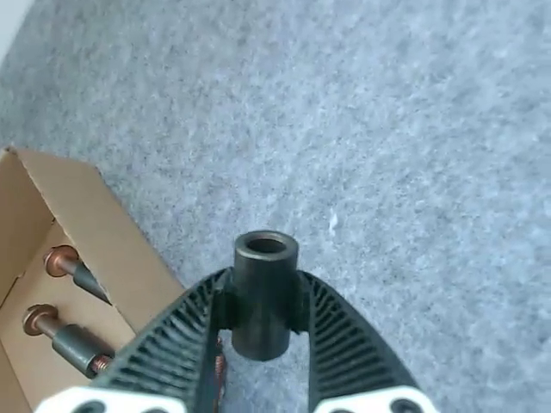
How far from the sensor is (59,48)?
0.959 feet

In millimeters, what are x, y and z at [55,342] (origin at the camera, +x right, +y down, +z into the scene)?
(-136, 80, 230)

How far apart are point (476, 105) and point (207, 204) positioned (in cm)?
13.9

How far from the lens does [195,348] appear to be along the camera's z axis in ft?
0.295

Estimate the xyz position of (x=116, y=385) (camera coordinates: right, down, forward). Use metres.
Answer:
(-0.034, 0.036, 0.078)

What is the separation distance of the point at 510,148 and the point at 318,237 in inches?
3.42

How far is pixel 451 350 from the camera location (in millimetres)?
153

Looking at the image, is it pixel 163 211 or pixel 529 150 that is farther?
pixel 163 211

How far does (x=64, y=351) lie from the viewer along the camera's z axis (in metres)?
0.226

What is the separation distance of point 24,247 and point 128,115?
11.7 cm

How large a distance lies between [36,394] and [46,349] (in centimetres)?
3.1

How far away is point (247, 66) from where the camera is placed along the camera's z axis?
0.212 metres

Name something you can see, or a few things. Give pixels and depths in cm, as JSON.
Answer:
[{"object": "black sleeve", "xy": [265, 259], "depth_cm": 10.8}]

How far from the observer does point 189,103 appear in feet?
0.749

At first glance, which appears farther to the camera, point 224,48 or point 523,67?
point 224,48

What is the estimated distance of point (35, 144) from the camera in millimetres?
294

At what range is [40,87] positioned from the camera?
29.9cm

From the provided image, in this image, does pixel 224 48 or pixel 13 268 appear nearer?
pixel 224 48
